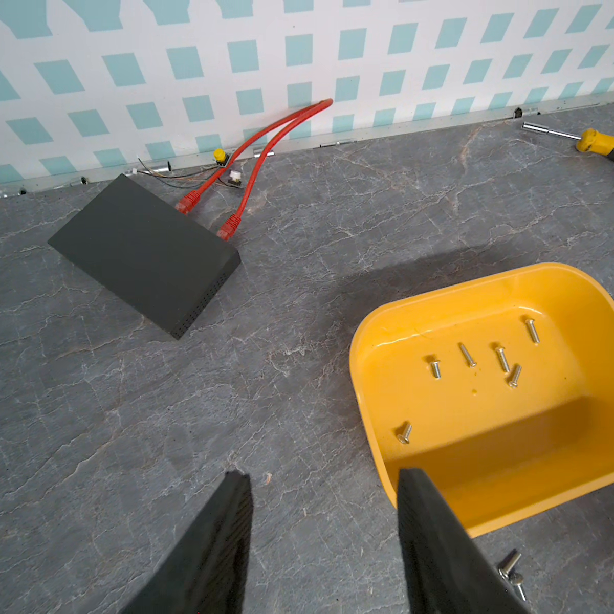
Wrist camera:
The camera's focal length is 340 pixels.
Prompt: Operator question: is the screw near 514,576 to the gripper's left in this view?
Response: no

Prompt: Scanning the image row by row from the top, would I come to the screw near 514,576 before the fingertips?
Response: no

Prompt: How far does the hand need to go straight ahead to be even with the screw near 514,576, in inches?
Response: ~3.4 in

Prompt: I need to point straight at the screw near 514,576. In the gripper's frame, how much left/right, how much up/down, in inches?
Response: right by 6.1 in / down by 8.7 in

